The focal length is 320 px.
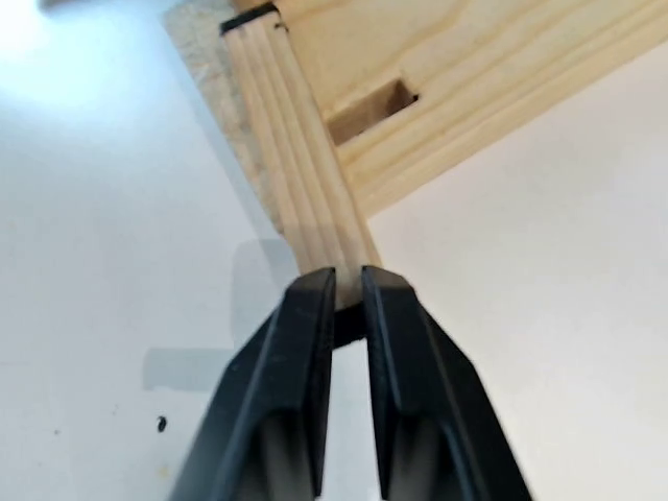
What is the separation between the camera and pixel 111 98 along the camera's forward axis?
173 millimetres

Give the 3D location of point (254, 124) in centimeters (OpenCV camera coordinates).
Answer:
(-3.3, -5.5, 12.3)

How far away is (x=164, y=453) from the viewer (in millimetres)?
118

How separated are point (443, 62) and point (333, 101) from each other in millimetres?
47

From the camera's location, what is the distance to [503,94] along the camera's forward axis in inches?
4.85

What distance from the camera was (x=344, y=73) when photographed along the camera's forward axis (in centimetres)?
12.9

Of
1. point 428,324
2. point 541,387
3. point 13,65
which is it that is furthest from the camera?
point 13,65

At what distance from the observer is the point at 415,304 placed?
74 millimetres

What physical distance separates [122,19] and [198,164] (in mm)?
125

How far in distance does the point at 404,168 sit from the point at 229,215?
0.259ft

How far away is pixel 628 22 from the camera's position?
0.12m

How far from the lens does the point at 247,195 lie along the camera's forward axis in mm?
144

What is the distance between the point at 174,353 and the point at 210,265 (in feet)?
0.12

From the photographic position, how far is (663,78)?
131 mm

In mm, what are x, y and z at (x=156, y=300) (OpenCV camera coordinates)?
(-78, 15, 136)

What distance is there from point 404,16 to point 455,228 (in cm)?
9.4

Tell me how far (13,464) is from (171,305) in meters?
0.09

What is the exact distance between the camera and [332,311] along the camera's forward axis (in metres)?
0.09

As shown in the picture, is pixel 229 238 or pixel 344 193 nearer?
pixel 344 193

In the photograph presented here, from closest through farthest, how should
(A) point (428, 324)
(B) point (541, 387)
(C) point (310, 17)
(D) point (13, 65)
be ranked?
1. (A) point (428, 324)
2. (B) point (541, 387)
3. (C) point (310, 17)
4. (D) point (13, 65)

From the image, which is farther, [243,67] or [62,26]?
[62,26]

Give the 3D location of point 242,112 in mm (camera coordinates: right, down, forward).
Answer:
(-39, -63, 130)

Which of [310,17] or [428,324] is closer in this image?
[428,324]
